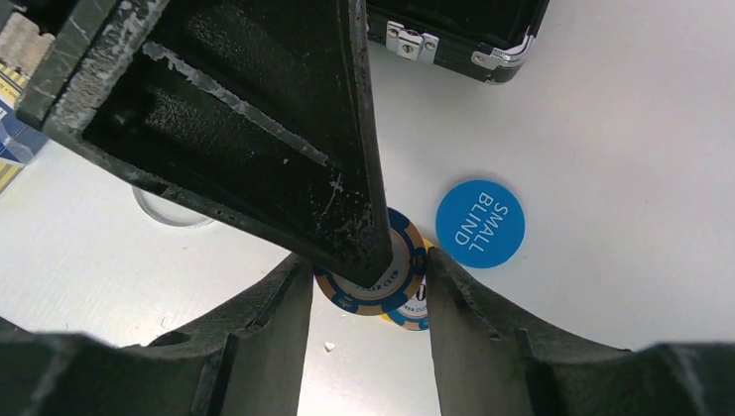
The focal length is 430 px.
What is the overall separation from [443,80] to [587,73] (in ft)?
0.284

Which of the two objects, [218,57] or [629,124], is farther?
[629,124]

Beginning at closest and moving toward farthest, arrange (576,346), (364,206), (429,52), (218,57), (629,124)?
(576,346) → (218,57) → (364,206) → (429,52) → (629,124)

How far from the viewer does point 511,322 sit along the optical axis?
8.3 centimetres

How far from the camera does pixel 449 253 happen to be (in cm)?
23.7

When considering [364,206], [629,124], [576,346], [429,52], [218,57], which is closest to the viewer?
[576,346]

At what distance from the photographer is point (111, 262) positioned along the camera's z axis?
25.0 centimetres

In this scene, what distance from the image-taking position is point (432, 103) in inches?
10.01

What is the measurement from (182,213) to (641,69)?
286mm

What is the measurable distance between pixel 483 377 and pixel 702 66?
27.9 cm

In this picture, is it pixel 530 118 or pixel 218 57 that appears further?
pixel 530 118

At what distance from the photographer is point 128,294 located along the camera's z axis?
247 millimetres

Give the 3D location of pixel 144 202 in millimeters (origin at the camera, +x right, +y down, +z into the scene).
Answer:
(-131, -3, 252)

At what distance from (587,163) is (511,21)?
0.092 metres

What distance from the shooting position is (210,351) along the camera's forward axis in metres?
0.064

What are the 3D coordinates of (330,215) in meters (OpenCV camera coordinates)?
(-0.009, 0.002, 0.108)

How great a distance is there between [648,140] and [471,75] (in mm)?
112

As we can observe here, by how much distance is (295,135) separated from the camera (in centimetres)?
9.8

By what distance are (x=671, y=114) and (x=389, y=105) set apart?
0.167 meters

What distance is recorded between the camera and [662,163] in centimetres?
24.4

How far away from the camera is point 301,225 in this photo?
106 mm

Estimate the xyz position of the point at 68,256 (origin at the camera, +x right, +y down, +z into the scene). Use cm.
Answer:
(-17.5, 2.8, 25.1)
